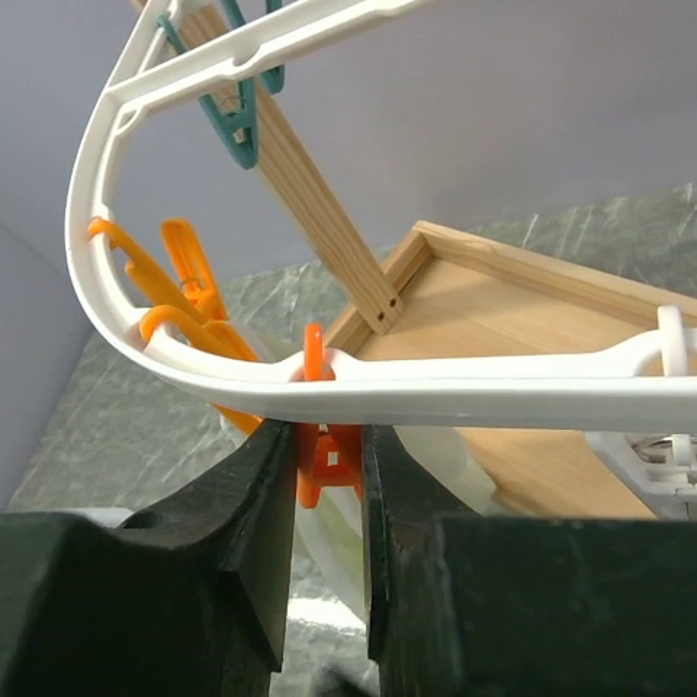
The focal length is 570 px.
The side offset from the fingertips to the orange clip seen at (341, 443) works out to 4mm right.
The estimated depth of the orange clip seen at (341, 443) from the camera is 111mm.
